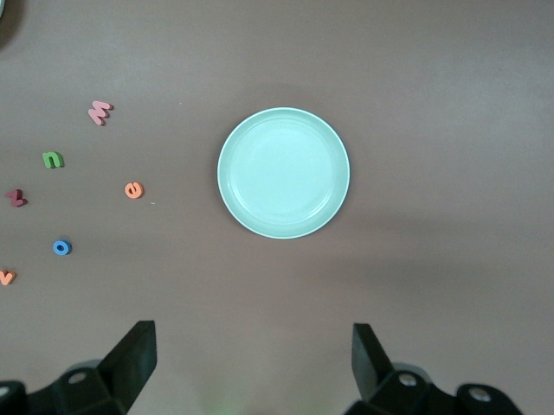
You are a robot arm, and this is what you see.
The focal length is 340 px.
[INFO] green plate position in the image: (283, 171)
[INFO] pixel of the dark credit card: Dark credit card not found.
